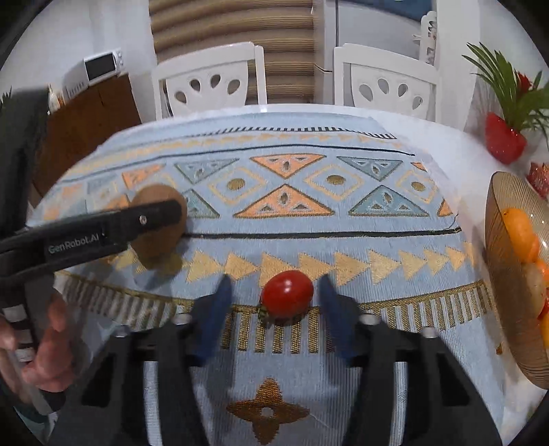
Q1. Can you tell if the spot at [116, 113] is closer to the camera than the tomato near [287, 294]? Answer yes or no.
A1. no

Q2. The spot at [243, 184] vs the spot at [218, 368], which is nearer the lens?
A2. the spot at [218, 368]

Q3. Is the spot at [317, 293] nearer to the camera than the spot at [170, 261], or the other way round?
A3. the spot at [317, 293]

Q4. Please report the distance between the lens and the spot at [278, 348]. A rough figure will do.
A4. 110mm

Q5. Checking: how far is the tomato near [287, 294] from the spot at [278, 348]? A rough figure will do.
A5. 35mm

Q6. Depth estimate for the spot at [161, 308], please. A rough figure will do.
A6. 128mm

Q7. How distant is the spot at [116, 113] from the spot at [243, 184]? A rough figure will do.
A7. 1655mm

